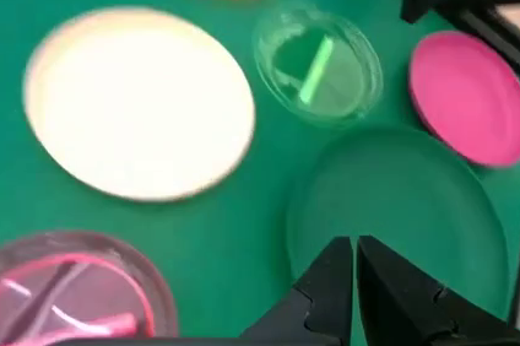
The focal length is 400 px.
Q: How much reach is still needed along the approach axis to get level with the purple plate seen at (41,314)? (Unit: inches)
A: That'd be 5.5 in.
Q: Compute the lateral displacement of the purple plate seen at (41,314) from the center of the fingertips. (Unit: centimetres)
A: 20.8 cm to the left, approximately.
